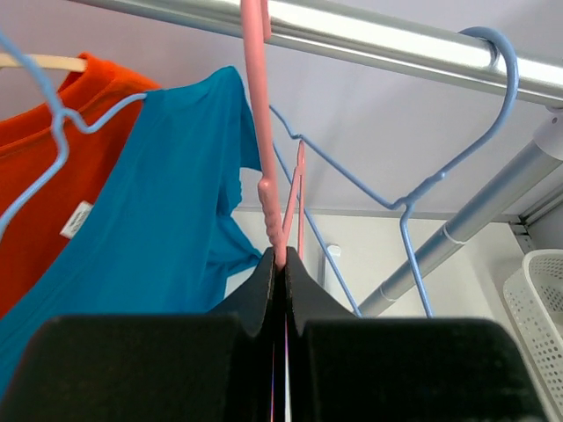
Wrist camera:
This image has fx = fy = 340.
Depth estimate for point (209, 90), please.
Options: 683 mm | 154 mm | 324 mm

324 mm

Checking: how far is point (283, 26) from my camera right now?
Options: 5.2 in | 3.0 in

5.2 in

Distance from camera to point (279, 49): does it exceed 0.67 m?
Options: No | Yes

No

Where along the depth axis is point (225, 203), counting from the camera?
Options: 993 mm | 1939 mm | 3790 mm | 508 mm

508 mm

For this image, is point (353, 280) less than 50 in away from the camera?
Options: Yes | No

Yes

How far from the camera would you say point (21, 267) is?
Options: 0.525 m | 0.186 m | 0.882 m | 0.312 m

0.312 m

